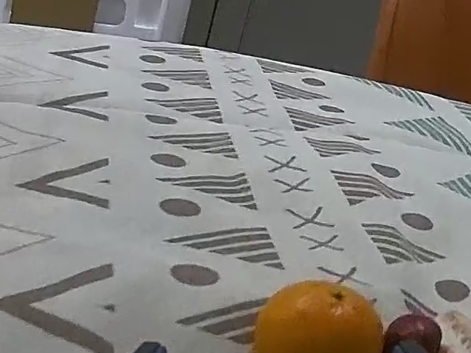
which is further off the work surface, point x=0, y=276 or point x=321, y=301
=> Point x=321, y=301.
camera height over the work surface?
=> 14.7 centimetres.
